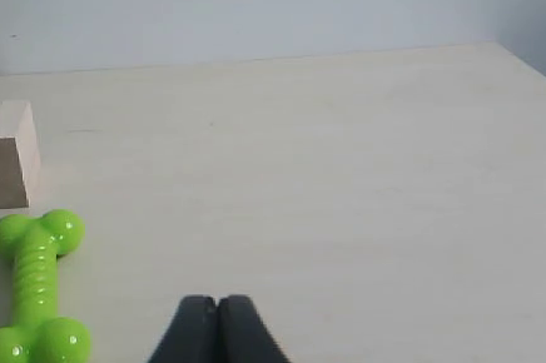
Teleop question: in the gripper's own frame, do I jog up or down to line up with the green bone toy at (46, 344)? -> Move down.
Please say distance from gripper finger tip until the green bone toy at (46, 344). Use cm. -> Something like 21.4 cm.
